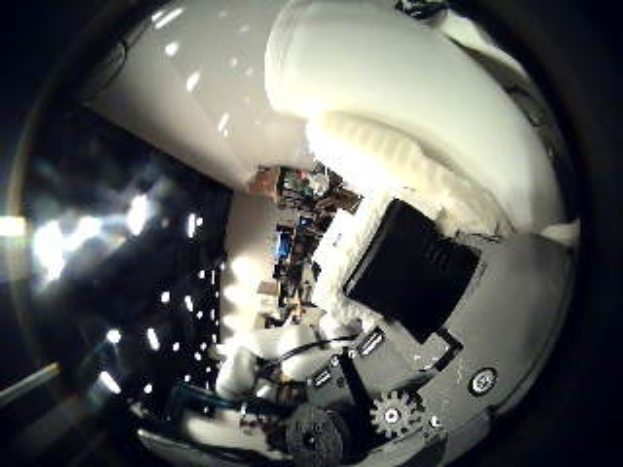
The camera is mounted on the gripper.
Query: Give me the depth of the spot at pixel column 257, row 224.
Options: 292cm | 133cm | 61cm | 641cm
Result: 641cm
Query: Give me the depth of the spot at pixel column 279, row 176.
Options: 117cm | 234cm
Result: 234cm
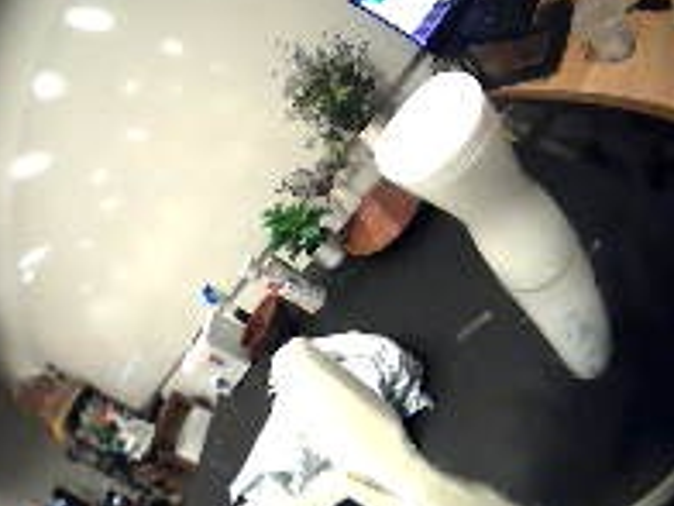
Query: Give me the depth of the spot at pixel column 249, row 170.
Options: 79cm | 36cm | 53cm | 118cm
Result: 79cm
Query: Give me the depth of the spot at pixel column 383, row 390.
Options: 92cm | 42cm | 62cm | 28cm
Result: 28cm
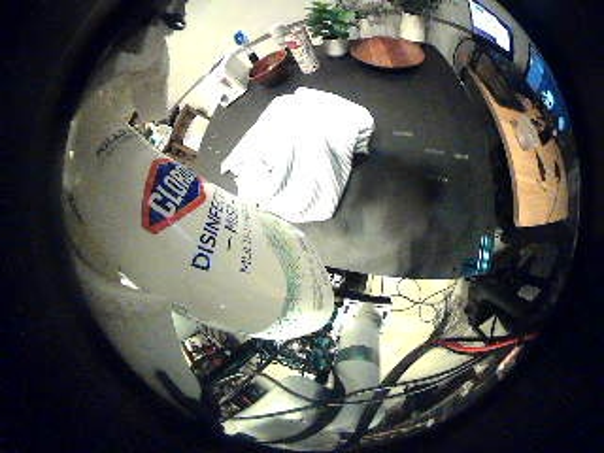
Query: Give me the depth of the spot at pixel column 206, row 108.
Options: 100cm | 48cm | 11cm | 23cm
Result: 100cm
Query: Give me the depth of the spot at pixel column 401, row 104.
Options: 119cm | 61cm | 32cm
Result: 32cm
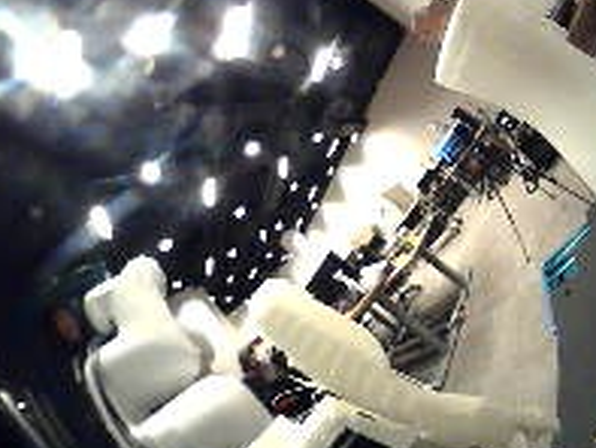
Query: Give me the depth of the spot at pixel column 307, row 1.
Options: 546cm | 1081cm | 276cm | 140cm
Result: 276cm
Query: Give me the depth of the spot at pixel column 367, row 86.
Options: 542cm | 270cm
Result: 542cm
